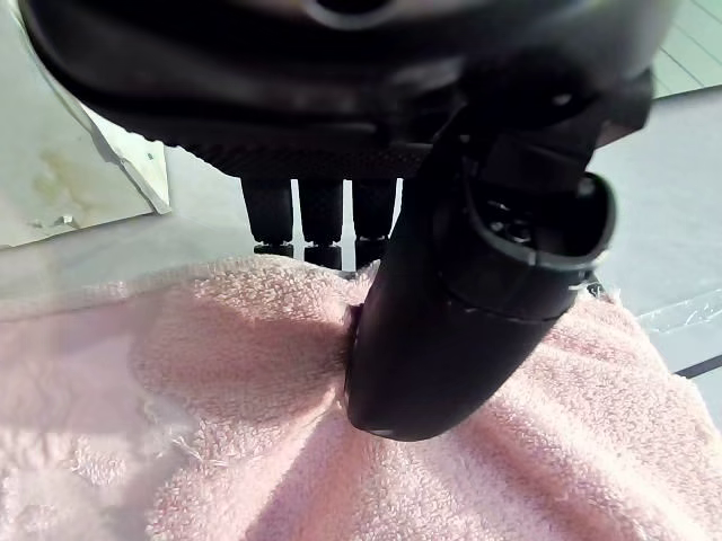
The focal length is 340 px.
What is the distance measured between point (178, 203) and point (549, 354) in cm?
31.8

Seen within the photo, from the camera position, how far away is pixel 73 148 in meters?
0.227

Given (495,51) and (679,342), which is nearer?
(495,51)

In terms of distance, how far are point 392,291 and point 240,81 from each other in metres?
0.039

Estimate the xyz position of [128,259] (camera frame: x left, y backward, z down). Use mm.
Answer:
(202, -279, -18)

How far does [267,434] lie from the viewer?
88 mm

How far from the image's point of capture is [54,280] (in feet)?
0.881

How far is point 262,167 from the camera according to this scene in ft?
0.271

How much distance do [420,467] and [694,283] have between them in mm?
269

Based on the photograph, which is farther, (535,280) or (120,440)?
(120,440)

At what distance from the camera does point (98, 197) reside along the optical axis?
0.264 metres

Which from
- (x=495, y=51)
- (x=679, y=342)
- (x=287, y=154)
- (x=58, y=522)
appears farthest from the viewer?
(x=679, y=342)

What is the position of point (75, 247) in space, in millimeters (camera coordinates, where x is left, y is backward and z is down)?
(249, -282, -28)

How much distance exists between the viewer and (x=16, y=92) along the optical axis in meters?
0.190

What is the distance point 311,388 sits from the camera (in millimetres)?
88

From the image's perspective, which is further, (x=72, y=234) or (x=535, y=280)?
(x=72, y=234)

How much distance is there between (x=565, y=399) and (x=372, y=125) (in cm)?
10.5

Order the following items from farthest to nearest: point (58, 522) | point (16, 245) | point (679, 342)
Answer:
1. point (16, 245)
2. point (679, 342)
3. point (58, 522)

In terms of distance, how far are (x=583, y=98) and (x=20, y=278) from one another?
381 mm

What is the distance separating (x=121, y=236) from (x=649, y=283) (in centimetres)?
41.2

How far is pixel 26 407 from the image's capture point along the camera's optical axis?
0.146 metres

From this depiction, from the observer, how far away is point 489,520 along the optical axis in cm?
9.5

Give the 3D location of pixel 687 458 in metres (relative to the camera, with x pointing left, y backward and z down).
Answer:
(-0.096, -0.105, 0.055)
